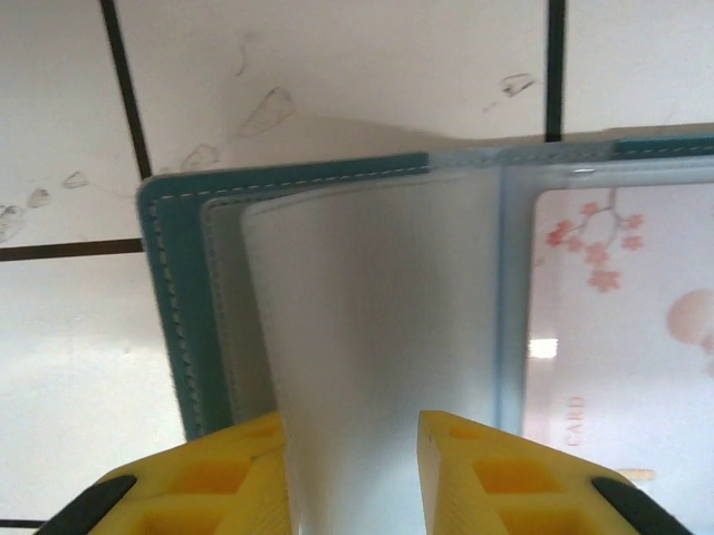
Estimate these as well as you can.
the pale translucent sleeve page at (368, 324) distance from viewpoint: 92mm
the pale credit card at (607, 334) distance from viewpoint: 99mm
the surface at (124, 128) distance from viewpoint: 111mm
